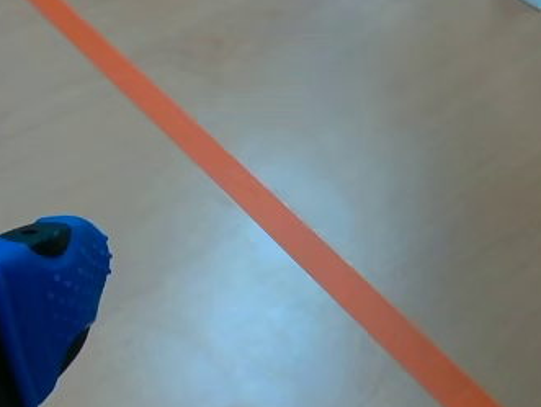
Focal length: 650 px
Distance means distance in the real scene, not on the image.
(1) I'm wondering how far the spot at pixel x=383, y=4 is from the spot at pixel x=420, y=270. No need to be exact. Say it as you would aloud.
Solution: Nine inches
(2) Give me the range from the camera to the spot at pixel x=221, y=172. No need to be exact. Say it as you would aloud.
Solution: Fourteen inches
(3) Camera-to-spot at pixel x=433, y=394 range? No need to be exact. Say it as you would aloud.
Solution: Eleven inches
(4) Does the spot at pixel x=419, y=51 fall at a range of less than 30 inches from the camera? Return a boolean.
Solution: True
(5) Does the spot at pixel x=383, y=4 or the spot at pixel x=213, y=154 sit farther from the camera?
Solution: The spot at pixel x=383, y=4
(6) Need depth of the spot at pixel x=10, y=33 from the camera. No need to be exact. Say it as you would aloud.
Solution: Seventeen inches
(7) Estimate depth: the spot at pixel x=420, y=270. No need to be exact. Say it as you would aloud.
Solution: Thirteen inches
